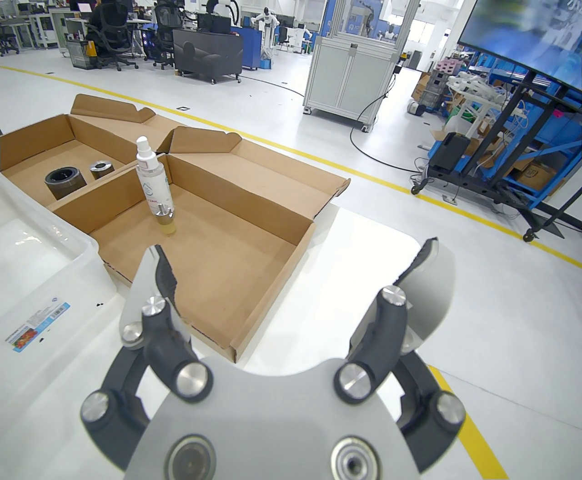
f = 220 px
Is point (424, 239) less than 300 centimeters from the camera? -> Yes
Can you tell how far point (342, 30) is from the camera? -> The depth is 235.0 centimeters.
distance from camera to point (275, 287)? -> Close to 26.2 centimeters.
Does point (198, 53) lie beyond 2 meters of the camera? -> Yes
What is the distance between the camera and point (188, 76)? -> Around 335.3 centimeters.
